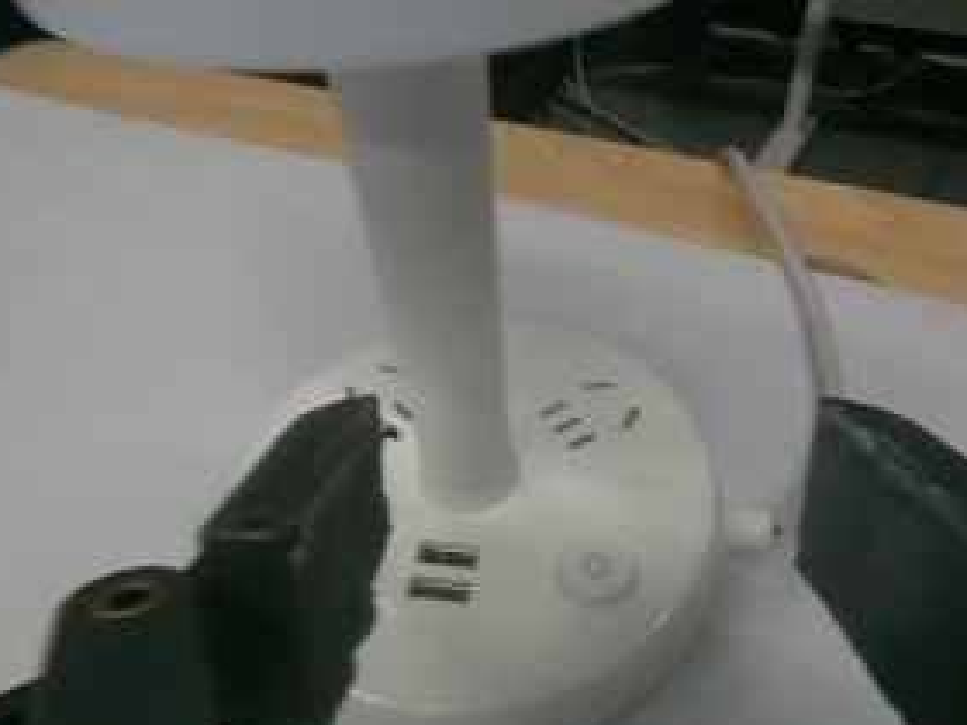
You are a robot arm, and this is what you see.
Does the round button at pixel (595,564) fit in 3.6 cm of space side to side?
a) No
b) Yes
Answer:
b
